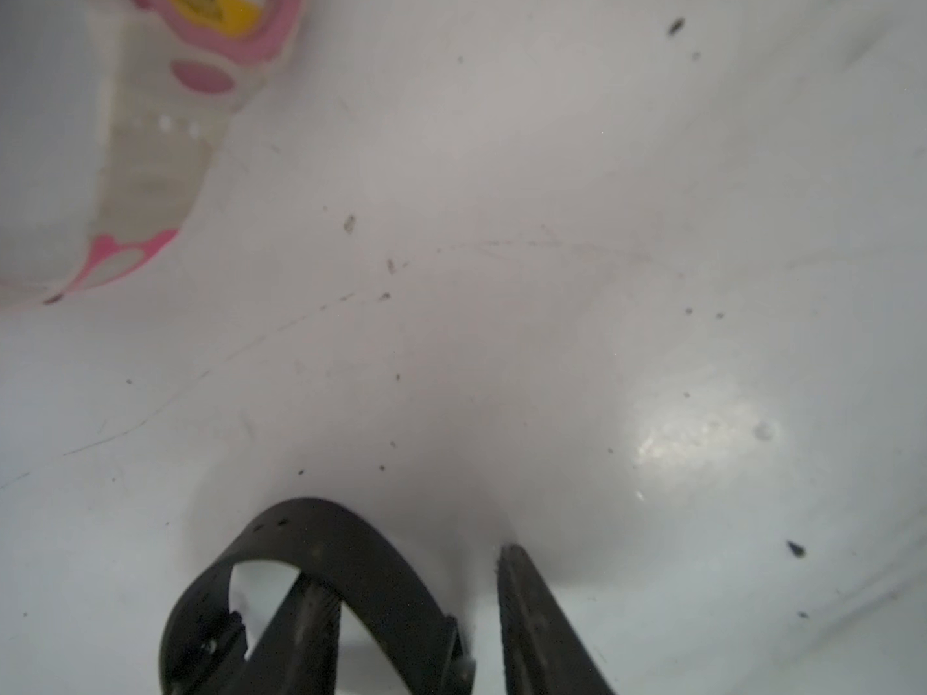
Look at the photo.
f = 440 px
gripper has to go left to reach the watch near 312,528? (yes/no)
Yes.
